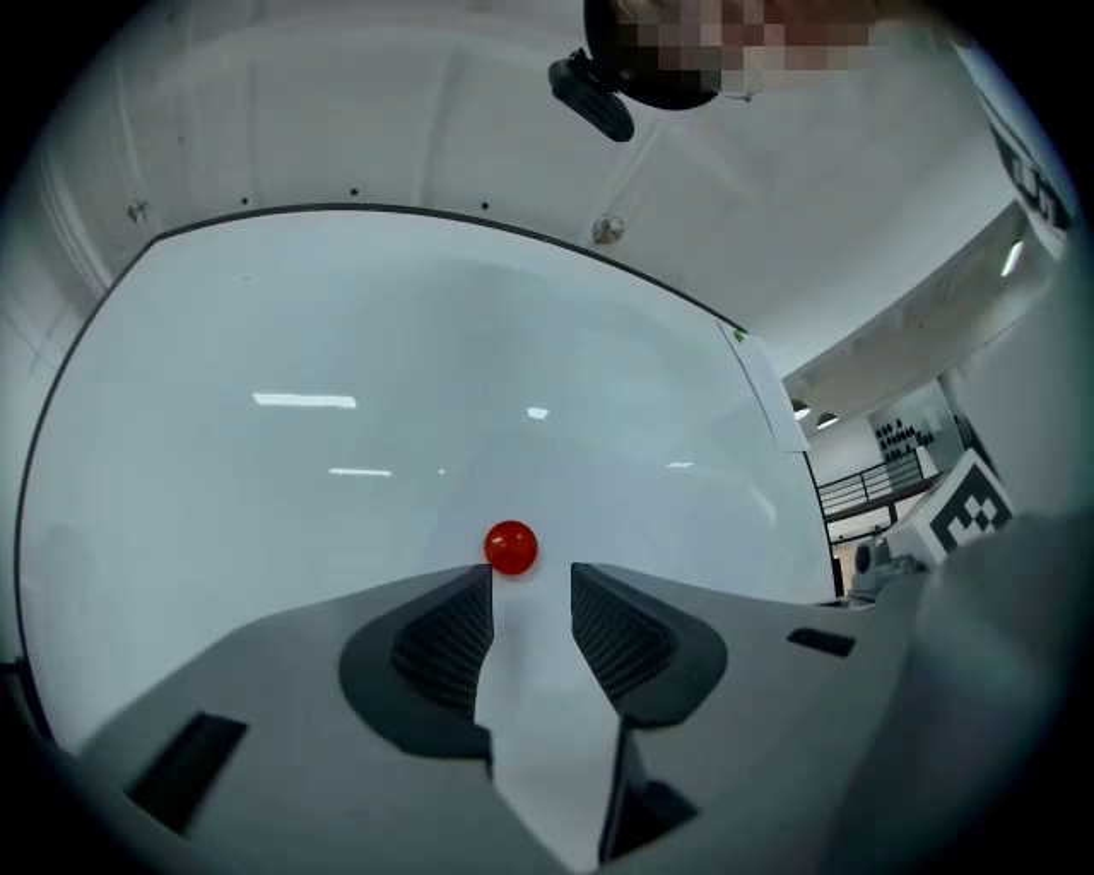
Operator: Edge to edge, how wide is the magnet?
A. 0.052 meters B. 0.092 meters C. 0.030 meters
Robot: C.
